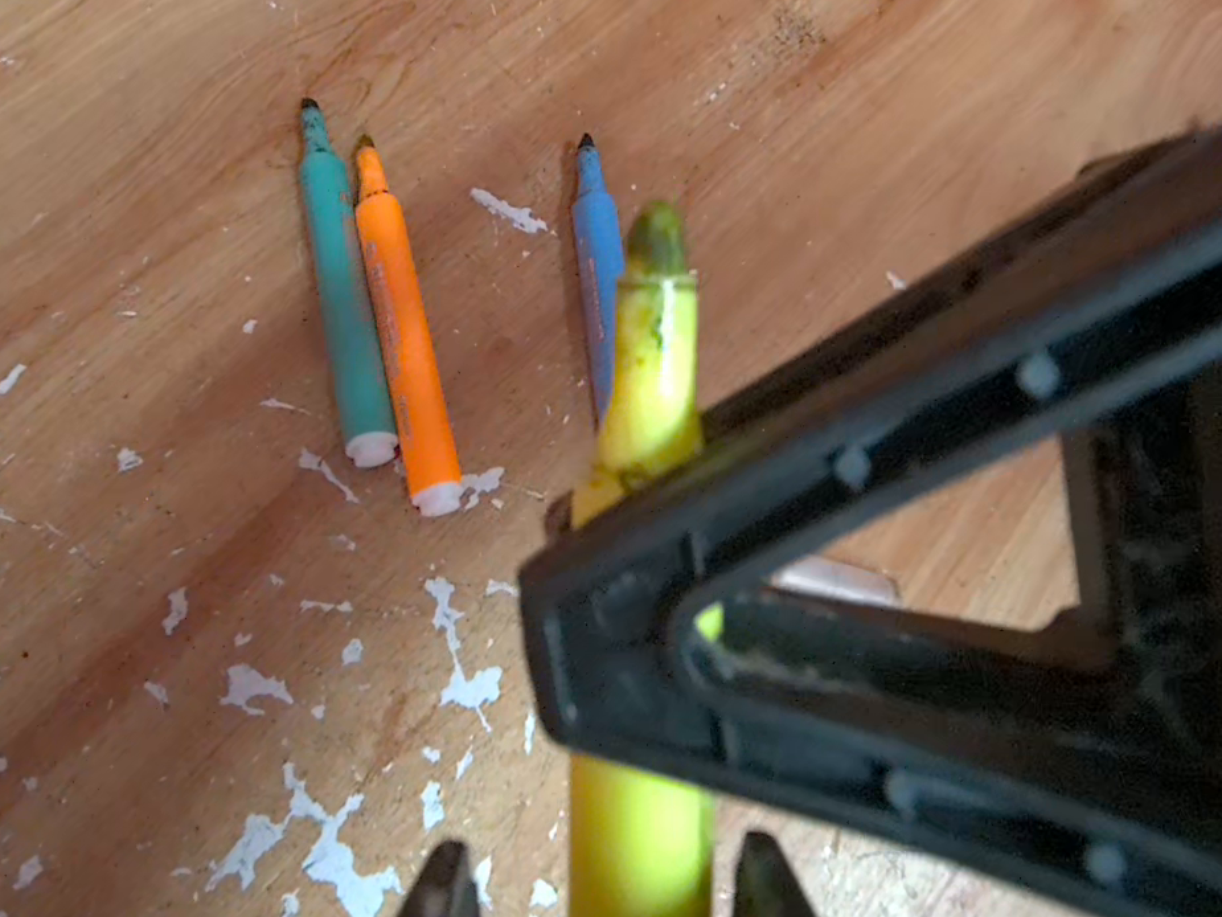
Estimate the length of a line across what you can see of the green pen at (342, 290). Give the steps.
Physical span ~ 12.2 cm
Endpoints: (307, 98), (375, 466)
Apparent span = sqrt((375 - 307)**2 + (466 - 98)**2) = 374 px
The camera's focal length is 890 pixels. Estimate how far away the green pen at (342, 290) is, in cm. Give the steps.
Distance from the camera = focal length * physical span / apparent span = 890 * 12.2 / 374 = 29.0 cm
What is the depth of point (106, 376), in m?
0.269
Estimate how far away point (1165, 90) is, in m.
0.364
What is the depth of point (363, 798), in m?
0.237
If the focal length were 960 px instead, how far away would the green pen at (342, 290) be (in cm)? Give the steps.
Distance from the camera = focal length * physical span / apparent span = 960 * 12.2 / 374 = 31.3 cm
